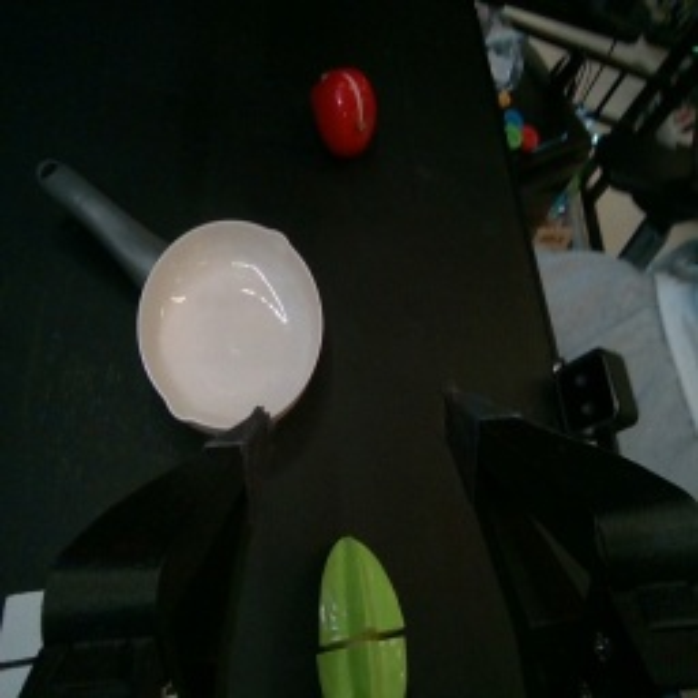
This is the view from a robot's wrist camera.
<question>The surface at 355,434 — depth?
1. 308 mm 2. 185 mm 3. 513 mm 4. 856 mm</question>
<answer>1.</answer>
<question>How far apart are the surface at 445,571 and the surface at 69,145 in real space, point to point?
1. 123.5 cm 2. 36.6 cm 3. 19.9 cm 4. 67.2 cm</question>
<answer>2.</answer>
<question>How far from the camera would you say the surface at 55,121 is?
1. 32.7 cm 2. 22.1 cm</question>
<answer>1.</answer>
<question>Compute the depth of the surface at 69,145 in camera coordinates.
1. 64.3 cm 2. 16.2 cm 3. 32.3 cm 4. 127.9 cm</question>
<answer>3.</answer>
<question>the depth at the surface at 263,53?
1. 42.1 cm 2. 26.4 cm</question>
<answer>1.</answer>
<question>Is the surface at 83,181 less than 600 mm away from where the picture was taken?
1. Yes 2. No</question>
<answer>1.</answer>
